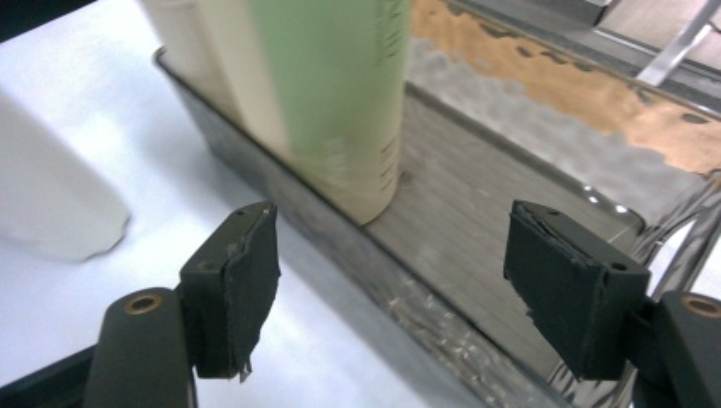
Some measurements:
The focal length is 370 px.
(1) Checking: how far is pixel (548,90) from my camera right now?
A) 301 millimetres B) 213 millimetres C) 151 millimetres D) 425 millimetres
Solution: B
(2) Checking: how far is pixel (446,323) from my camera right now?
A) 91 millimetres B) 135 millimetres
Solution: B
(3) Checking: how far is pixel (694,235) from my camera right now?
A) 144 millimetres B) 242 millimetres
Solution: A
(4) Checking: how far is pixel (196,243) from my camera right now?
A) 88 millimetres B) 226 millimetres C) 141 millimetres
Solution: B
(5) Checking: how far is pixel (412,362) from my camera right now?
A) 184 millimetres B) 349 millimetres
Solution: A
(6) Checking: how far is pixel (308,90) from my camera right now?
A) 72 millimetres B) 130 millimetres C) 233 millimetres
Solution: B
